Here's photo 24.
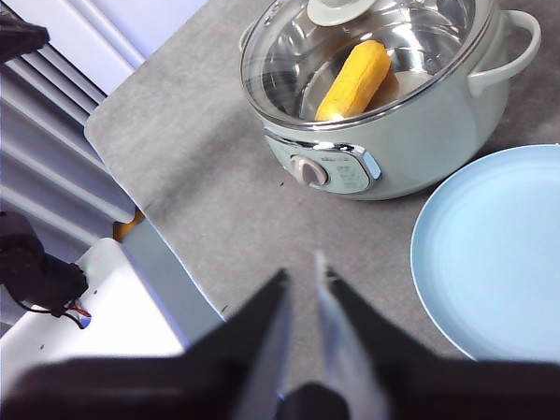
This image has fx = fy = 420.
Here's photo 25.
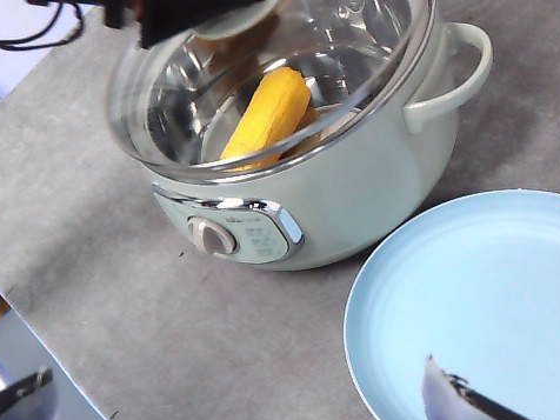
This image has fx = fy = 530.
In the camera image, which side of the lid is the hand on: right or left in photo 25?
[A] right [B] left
A

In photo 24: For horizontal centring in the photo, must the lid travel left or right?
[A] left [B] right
A

